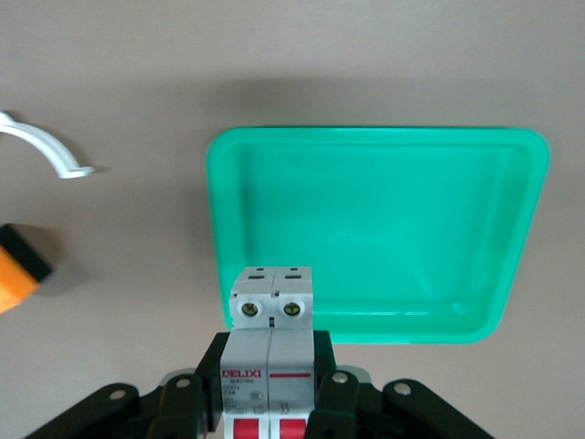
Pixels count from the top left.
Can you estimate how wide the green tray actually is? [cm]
I'd estimate 33.5 centimeters.
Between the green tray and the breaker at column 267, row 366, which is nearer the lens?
The breaker is closer to the camera.
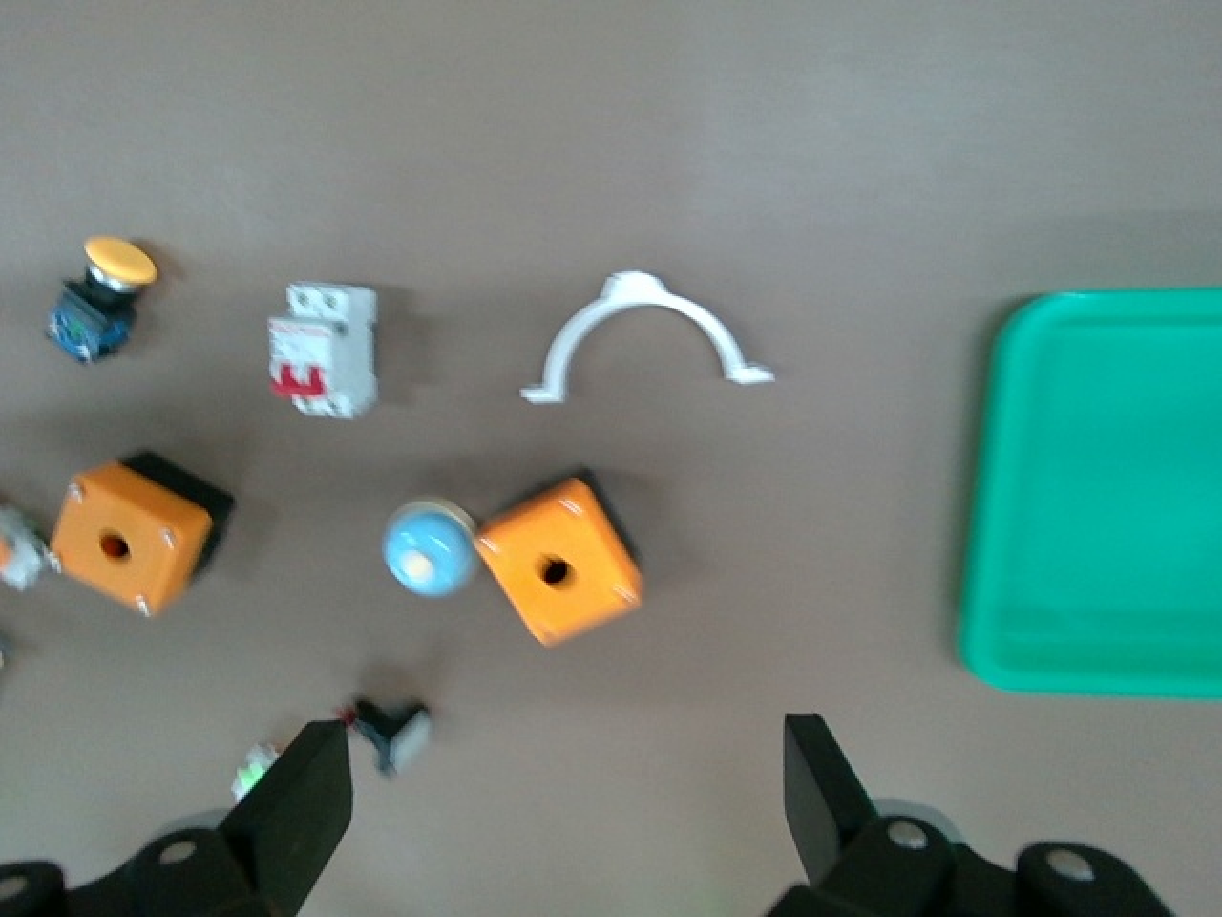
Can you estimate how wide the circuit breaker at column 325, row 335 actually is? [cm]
I'd estimate 6.5 centimeters.
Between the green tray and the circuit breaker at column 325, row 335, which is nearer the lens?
The circuit breaker is closer to the camera.
